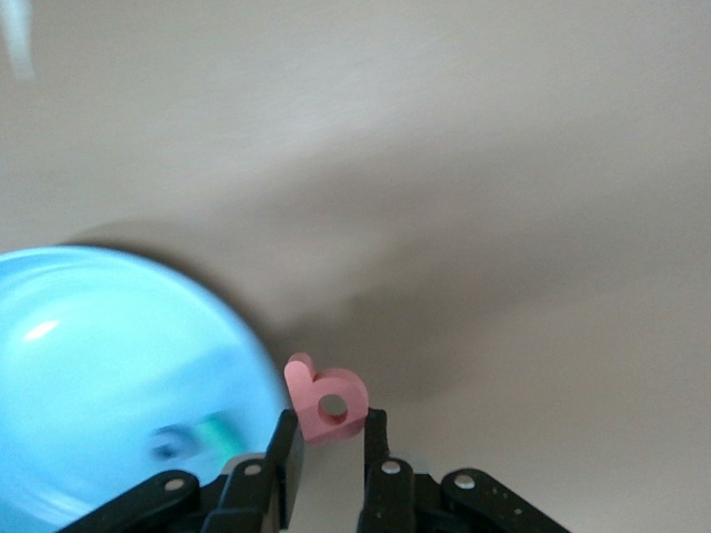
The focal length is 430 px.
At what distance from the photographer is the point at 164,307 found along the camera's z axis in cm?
22.4

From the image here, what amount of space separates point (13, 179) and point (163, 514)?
7.84 inches

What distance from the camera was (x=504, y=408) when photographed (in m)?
0.254

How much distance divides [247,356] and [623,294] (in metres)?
0.207

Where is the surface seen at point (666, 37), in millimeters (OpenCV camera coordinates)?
(146, -111, 203)

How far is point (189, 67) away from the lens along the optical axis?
0.202 meters

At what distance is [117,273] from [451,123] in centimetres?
18.4

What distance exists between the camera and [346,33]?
0.655 feet

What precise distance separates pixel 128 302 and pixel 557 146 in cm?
23.5

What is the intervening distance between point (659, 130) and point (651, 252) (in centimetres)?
6.3

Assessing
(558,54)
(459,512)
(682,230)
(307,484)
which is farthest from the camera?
(307,484)

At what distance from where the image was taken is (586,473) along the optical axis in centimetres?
26.7

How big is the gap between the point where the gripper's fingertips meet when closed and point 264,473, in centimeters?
5.2

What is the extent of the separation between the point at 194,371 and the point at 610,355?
23.5 centimetres

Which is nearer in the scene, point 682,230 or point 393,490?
point 393,490

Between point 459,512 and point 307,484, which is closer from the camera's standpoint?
point 459,512

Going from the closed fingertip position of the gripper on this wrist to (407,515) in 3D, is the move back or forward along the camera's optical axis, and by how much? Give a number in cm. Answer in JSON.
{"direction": "back", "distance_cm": 7.4}

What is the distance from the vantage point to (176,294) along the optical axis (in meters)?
0.220

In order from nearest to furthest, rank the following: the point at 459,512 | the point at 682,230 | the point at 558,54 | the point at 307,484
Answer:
the point at 459,512 → the point at 558,54 → the point at 682,230 → the point at 307,484

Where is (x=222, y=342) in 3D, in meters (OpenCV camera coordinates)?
(-0.072, 0.037, 0.226)

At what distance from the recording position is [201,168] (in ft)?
0.703

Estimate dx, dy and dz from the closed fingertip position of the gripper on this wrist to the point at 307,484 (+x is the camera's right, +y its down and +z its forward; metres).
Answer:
(-0.022, 0.070, 0.100)

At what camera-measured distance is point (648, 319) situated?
9.48 inches

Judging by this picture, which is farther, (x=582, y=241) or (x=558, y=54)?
(x=582, y=241)

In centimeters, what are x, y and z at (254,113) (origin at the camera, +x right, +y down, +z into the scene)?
(-5.0, -7.6, 20.8)

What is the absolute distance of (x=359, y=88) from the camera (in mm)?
206

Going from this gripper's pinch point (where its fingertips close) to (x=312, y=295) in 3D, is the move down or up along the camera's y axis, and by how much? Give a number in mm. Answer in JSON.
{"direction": "up", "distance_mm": 49}
